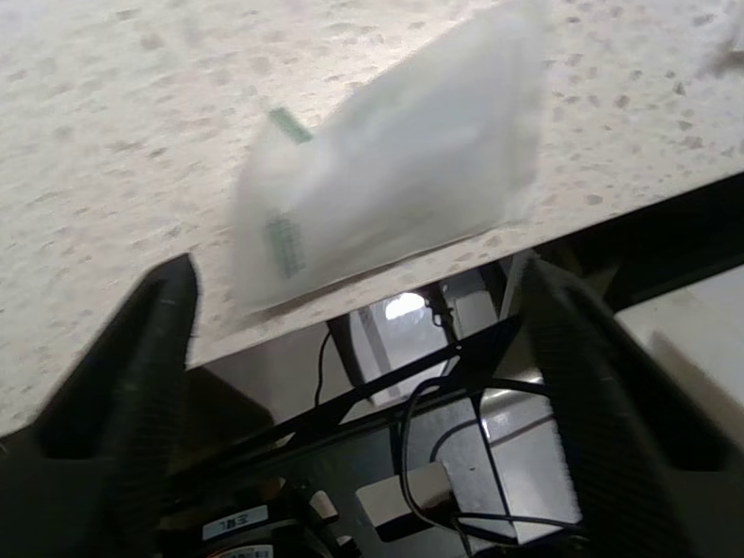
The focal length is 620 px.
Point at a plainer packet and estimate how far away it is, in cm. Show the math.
Position in the image: (387, 188)
Opposite edges: (229, 224), (544, 94)
Span in the image = sqrt((544 - 229)^2 + (224 - 94)^2) = 341 px
Physical span: about 9.5 cm
Distance = focal length * physical span / span in the image = 620 * 9.5 / 341 = 17.3 cm
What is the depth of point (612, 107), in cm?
17.4
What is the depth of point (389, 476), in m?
0.358
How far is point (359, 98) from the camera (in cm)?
16.4
